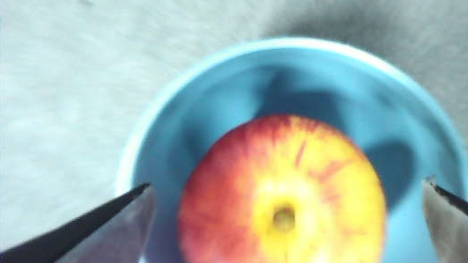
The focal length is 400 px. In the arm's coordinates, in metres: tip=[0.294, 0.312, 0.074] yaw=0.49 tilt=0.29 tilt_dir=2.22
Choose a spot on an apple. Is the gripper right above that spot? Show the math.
Apple: pixel (282, 214)
Where the gripper would land: (292, 193)
Gap right in the image ≈ -0.004 m
Gap up in the image ≈ -0.005 m
Image right, in the arm's axes = (cos(yaw), sin(yaw)) = (cos(0.49), sin(0.49)) = (0.882, 0.471)
Image up, in the arm's axes = (-sin(yaw), cos(yaw)) = (-0.471, 0.882)
Move = gap right · image right + gap up · image up = -0.004 · (0.882, 0.471) + (-0.005) · (-0.471, 0.882) = (-0.001, -0.006) m
New position = tip + move = (0.294, 0.312) + (-0.001, -0.006) = (0.293, 0.306) m
Distance to move = √((-0.001)² + (-0.006)²) = 0.006 m
Lined up (within 0.02 m)? 0.006 < 0.02, so yes
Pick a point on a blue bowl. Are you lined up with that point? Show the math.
Blue bowl: pixel (333, 83)
Where the gripper would land: (292, 193)
Gap right in the image ≈ 0.015 m
Gap up in the image ≈ 0.036 m
Image right, in the arm's axes = (cos(yaw), sin(yaw)) = (cos(0.49), sin(0.49)) = (0.882, 0.471)
Image up, in the arm's axes = (-sin(yaw), cos(yaw)) = (-0.471, 0.882)
Move = gap right · image right + gap up · image up = 0.015 · (0.882, 0.471) + 0.036 · (-0.471, 0.882) = (-0.004, 0.039) m
New position = tip + move = (0.294, 0.312) + (-0.004, 0.039) = (0.290, 0.351) m
Distance to move = √((-0.004)² + 0.039²) = 0.039 m
Lined up (within 0.02 m)? 0.039 ≥ 0.02, so no
